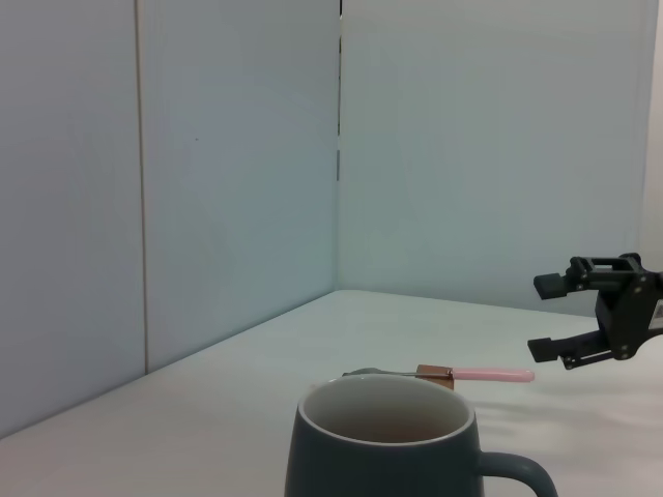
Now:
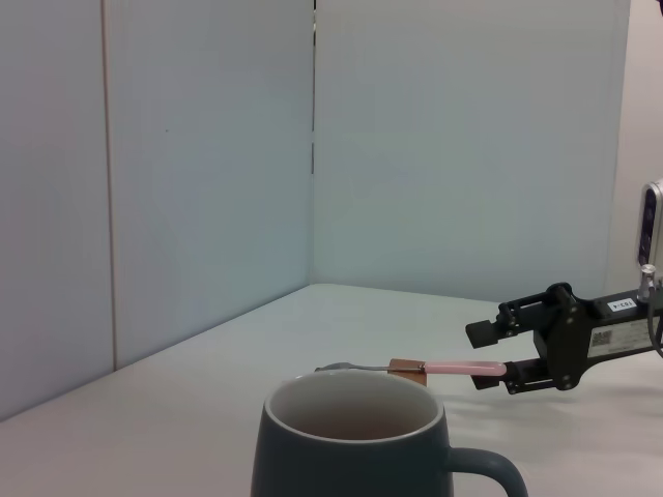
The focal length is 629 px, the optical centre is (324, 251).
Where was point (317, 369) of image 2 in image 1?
[345, 374]
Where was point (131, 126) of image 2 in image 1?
[163, 135]
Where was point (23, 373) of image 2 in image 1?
[60, 375]
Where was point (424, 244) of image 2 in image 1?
[450, 250]
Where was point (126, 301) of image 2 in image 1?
[158, 306]
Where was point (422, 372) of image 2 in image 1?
[449, 378]
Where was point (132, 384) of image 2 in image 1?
[163, 387]
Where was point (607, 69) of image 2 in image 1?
[636, 74]
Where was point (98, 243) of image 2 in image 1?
[132, 249]
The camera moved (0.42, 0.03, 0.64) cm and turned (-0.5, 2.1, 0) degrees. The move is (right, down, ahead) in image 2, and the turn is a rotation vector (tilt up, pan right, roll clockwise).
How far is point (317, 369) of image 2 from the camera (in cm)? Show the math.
Same point in image 1: (345, 374)
Lens distortion: small
Corrected for the turn = (345, 374) rotated by (0.5, -2.1, 0) degrees = (322, 368)
Parallax in x = 322 - 317 = 5 px, too small to triangulate
Estimated depth ~ 57.4 cm
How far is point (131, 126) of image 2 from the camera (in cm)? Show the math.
Same point in image 1: (163, 135)
Lens distortion: small
Corrected for the turn = (163, 135) rotated by (0.5, -2.1, 0) degrees = (138, 128)
Parallax in x = 138 - 131 = 7 px, too small to triangulate
Estimated depth ~ 54.7 cm
